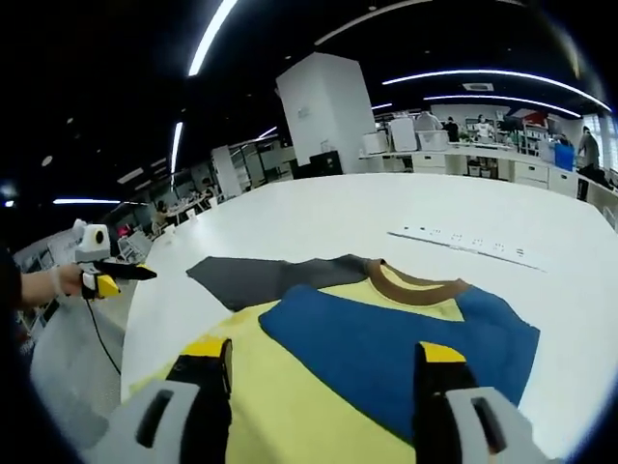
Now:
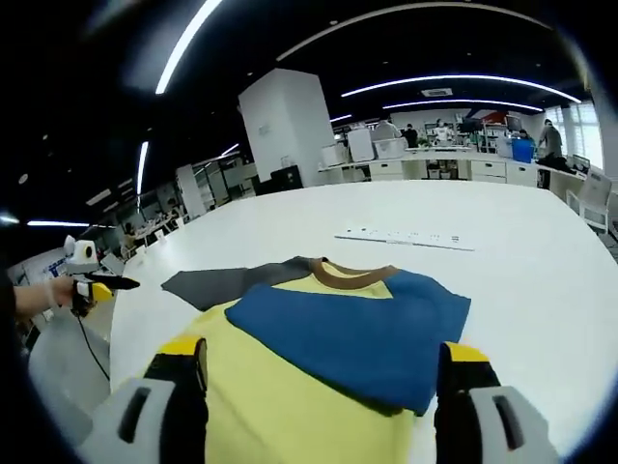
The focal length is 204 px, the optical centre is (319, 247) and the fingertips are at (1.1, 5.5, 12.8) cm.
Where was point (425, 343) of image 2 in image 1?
[496, 381]
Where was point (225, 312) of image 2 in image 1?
[259, 319]
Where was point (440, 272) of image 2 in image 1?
[509, 291]
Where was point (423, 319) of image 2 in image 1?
[496, 352]
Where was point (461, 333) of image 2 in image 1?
[530, 372]
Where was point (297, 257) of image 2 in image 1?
[349, 255]
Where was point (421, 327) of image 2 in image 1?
[494, 361]
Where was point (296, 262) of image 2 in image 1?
[349, 261]
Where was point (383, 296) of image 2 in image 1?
[454, 318]
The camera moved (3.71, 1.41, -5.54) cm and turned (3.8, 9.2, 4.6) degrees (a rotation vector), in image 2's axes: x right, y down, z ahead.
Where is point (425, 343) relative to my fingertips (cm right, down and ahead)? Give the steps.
Match in image 1: (496, 381)
Lens distortion: too large to triangulate
Depth by eye ≈ 15.8 cm
Right of the camera ≈ 9.9 cm
Down from the camera ≈ 9.0 cm
From the fingertips = (right, down, depth) − fingertips = (9.9, 9.0, 15.8) − (1.1, 5.5, 12.8) = (8.8, 3.5, 3.0) cm
Between the fingers? no
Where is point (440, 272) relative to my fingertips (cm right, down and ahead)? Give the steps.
Match in image 1: (509, 291)
Lens distortion: too large to triangulate
Depth by eye ≈ 25.4 cm
Right of the camera ≈ 17.3 cm
Down from the camera ≈ 3.5 cm
From the fingertips = (right, down, depth) − fingertips = (17.3, 3.5, 25.4) − (1.1, 5.5, 12.8) = (16.2, -2.0, 12.6) cm
Between the fingers? no
